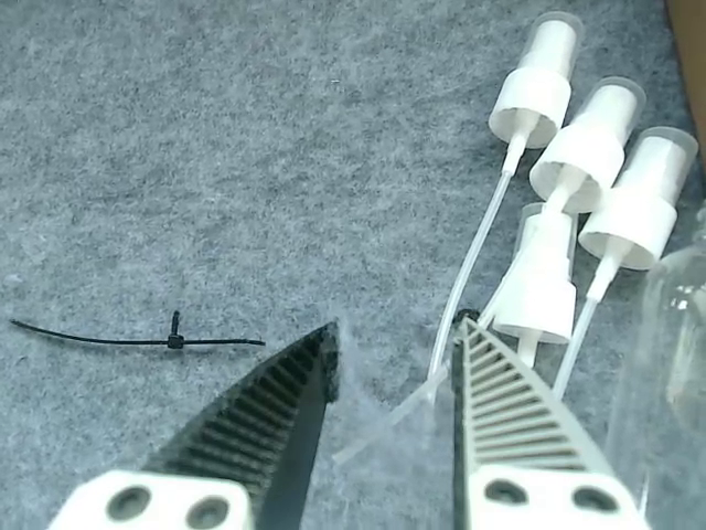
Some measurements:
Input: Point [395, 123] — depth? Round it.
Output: 19 cm
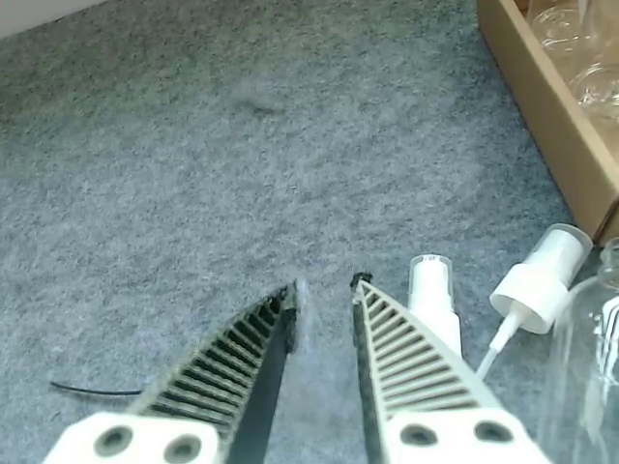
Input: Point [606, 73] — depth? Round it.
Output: 21 cm
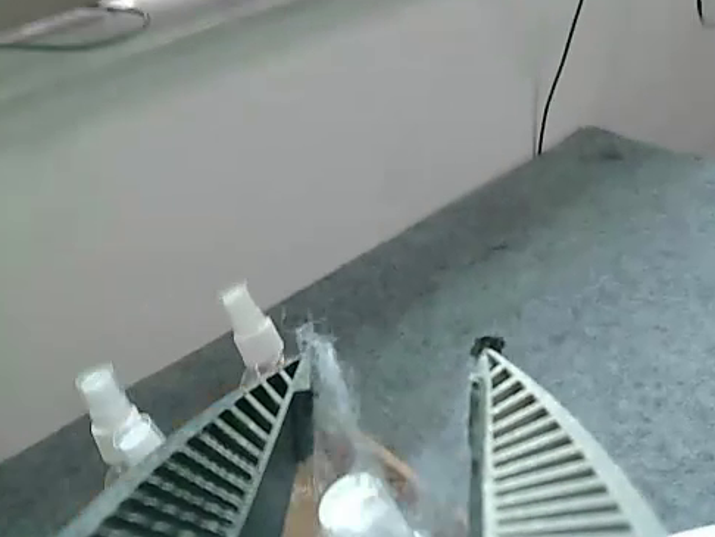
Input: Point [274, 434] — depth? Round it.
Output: 11 cm
